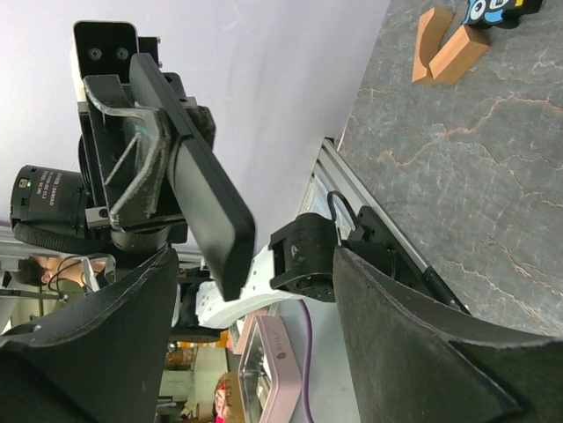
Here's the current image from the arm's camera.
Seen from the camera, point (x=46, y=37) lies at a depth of 20.2 inches.
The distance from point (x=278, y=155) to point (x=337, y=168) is 4.7 inches.
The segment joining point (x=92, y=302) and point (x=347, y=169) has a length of 21.7 inches.
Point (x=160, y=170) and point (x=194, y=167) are 1.3 inches apart.
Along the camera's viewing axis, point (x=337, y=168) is 25.4 inches out.
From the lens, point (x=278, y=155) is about 27.7 inches away.
